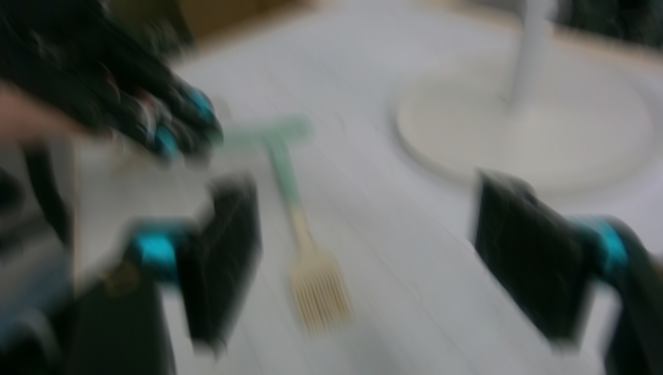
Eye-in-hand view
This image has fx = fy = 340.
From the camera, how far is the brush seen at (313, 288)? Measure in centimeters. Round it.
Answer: 21
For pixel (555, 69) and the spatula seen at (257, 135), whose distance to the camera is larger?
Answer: pixel (555, 69)
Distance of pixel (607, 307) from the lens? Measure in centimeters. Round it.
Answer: 18
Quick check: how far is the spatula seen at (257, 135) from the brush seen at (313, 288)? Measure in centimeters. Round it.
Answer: 10
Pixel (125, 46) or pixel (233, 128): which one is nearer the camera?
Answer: pixel (125, 46)
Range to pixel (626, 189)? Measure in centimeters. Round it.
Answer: 23
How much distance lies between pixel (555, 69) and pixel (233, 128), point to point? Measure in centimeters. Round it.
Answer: 32
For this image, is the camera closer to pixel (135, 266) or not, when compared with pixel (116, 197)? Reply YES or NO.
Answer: YES.
